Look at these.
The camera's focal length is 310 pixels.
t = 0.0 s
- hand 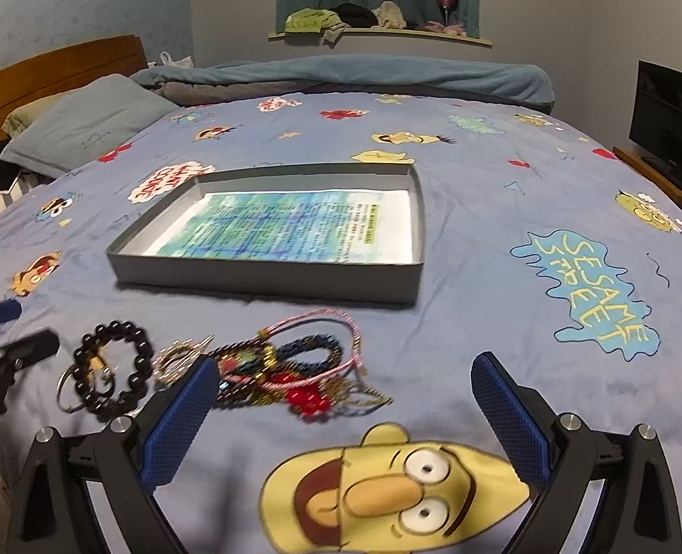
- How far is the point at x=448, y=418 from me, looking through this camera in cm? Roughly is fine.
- 15 cm
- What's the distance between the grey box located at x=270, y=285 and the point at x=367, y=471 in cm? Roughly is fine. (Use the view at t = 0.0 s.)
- 14 cm
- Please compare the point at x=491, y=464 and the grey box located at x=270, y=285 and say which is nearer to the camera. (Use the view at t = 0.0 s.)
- the point at x=491, y=464
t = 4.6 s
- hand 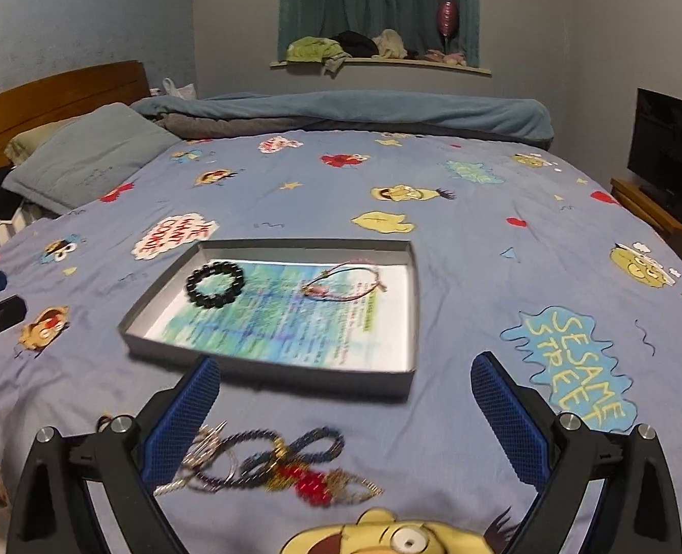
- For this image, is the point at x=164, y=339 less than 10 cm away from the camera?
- no
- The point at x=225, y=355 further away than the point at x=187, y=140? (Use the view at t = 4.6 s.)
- no
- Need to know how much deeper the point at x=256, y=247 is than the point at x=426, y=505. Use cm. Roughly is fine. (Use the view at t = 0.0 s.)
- 17 cm
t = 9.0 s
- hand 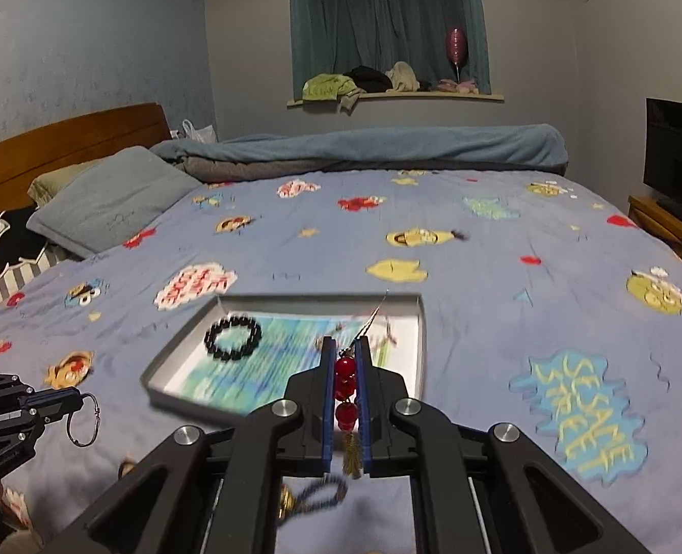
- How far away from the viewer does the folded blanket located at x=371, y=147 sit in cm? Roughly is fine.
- 115 cm
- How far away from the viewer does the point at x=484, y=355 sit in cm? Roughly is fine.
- 31 cm
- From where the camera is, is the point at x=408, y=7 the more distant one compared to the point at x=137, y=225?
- yes
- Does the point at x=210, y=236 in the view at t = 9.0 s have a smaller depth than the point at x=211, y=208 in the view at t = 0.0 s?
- no
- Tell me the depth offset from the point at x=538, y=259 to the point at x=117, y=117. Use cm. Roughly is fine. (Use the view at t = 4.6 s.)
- 55 cm
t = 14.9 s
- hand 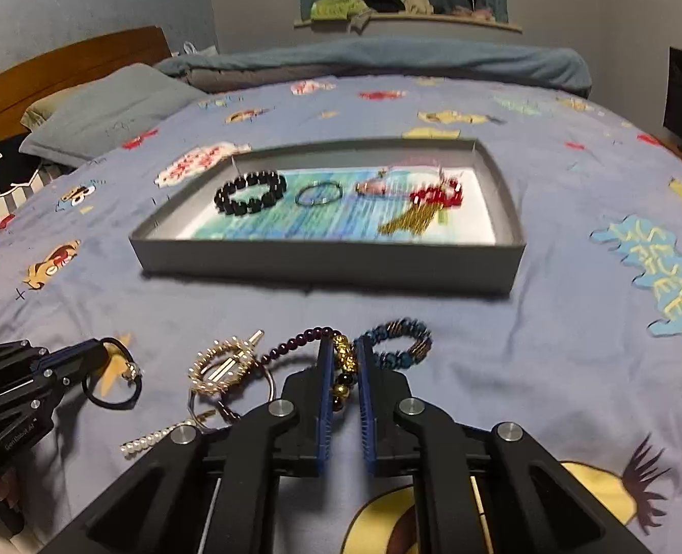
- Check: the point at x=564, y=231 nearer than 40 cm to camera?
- yes
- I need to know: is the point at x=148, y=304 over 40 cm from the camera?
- no
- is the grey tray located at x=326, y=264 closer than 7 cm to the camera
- no
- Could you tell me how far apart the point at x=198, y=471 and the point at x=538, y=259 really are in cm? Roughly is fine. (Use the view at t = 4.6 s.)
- 46 cm
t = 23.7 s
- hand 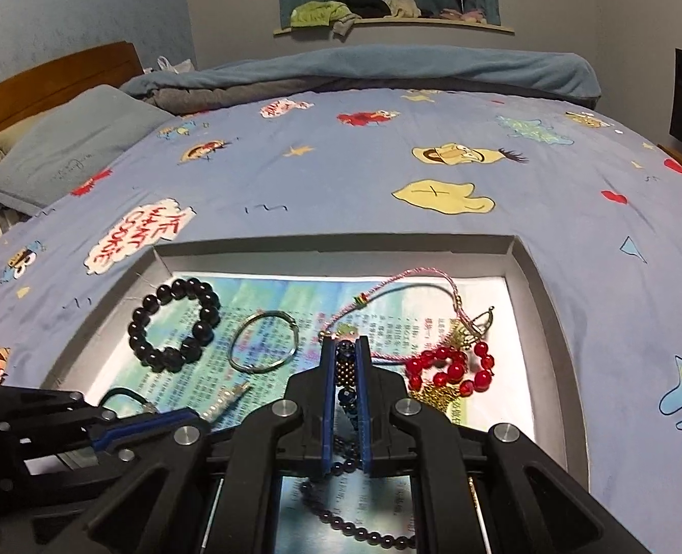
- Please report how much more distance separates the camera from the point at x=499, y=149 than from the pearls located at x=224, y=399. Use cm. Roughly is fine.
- 24 cm
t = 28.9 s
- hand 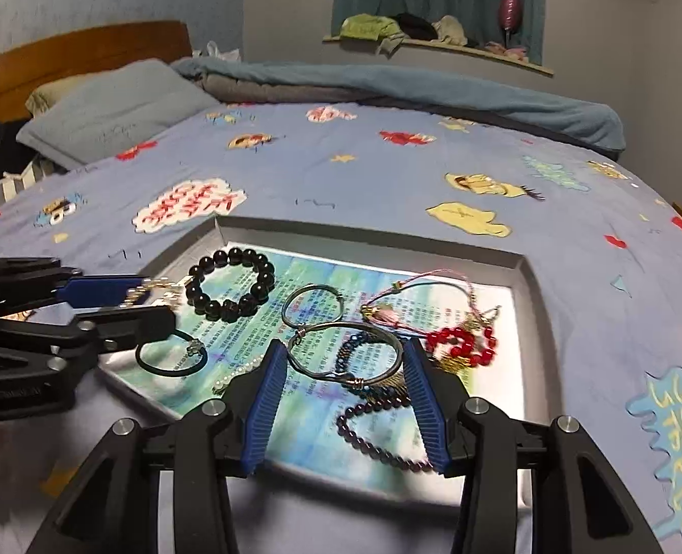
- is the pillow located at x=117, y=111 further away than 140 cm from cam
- no
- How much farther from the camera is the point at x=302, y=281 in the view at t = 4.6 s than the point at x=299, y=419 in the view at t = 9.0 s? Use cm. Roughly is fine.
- 30 cm
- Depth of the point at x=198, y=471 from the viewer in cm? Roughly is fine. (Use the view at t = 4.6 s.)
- 18 cm
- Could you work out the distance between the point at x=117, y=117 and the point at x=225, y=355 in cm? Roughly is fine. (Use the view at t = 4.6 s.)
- 131 cm
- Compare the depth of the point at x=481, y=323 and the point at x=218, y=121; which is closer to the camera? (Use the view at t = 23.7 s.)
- the point at x=481, y=323
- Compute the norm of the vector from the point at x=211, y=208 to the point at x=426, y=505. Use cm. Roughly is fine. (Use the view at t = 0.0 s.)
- 38 cm
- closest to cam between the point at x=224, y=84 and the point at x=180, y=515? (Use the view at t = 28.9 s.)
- the point at x=180, y=515
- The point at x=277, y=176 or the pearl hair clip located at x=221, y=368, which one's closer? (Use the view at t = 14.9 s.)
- the pearl hair clip located at x=221, y=368
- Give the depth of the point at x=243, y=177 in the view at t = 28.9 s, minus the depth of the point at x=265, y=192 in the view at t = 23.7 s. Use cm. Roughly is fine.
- 10 cm
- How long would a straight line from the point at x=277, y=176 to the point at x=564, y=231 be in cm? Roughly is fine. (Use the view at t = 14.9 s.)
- 29 cm
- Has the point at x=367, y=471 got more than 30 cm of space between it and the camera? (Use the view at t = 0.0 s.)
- no
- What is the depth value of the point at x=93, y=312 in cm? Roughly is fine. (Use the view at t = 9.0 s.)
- 48 cm
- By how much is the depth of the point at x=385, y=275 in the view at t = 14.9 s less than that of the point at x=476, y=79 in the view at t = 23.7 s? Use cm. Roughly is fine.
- 59 cm
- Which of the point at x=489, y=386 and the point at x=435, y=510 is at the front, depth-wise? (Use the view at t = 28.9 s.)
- the point at x=435, y=510
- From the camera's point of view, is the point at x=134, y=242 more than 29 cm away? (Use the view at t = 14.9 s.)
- no
